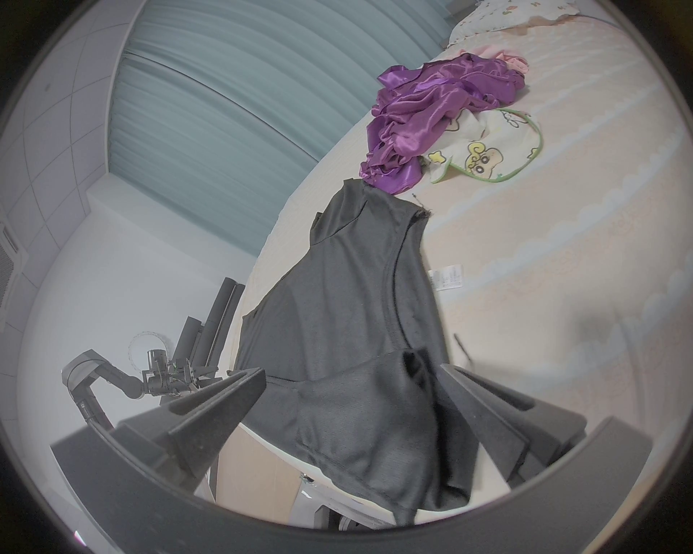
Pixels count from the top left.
Which is the more distant of the spot at pixel [209, 257] and the spot at pixel [343, 410]? Reply in plain English.
=> The spot at pixel [209, 257] sits farther back.
Which is the more distant of the spot at pixel [264, 162] and the spot at pixel [204, 283]? Reply in plain English.
=> The spot at pixel [204, 283] sits farther back.
Which is the more distant of the spot at pixel [327, 197] and the spot at pixel [362, 262]? Reply in plain English.
=> The spot at pixel [327, 197] sits farther back.
Roughly how far is the spot at pixel [343, 410] from the spot at pixel [264, 162] in the actual scene (mm)? Reply in plain English.
=> I'd say 1892 millimetres.
Can you measure the spot at pixel [327, 197] to the spot at pixel [362, 262] (mm)? Reply in plain English.
=> About 367 millimetres apart.
What is the distance between the camera and the spot at pixel [483, 144] (mm)? Reply in plain English.
=> Its depth is about 135 millimetres.
Give an estimate of the distance between the spot at pixel [204, 283] and the spot at pixel [483, 144]. Use mm. Reply in plain English.
=> About 2599 millimetres apart.
